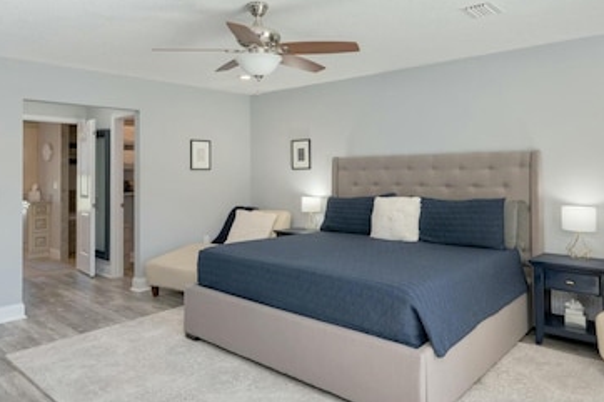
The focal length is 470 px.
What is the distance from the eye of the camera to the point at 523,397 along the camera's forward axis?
2.95 metres

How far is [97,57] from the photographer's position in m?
4.38

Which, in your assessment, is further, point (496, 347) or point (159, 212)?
point (159, 212)

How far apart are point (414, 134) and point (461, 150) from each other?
0.54m

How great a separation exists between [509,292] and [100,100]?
14.5 ft

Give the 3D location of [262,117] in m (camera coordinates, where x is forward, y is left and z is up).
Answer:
(6.51, 0.56, 1.19)

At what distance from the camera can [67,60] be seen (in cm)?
450

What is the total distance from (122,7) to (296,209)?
361 centimetres

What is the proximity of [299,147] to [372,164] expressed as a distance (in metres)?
1.17

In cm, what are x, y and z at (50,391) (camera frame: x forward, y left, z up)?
(297, 161, -121)

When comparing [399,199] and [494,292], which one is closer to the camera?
[494,292]

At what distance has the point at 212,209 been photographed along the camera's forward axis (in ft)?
20.5

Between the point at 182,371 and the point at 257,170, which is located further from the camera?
the point at 257,170

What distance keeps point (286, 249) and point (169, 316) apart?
154 cm

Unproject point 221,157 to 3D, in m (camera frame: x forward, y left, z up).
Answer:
(6.32, 1.12, 0.60)

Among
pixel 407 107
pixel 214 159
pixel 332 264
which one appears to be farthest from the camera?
pixel 214 159

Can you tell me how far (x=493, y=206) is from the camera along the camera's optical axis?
4.06m

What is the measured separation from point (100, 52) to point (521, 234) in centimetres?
415

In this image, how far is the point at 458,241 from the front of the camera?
13.4ft

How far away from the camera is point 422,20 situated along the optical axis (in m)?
3.45

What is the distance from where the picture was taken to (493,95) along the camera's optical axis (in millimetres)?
4453

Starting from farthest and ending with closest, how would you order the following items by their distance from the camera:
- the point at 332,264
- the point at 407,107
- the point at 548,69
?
the point at 407,107, the point at 548,69, the point at 332,264

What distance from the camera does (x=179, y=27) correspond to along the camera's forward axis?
136 inches
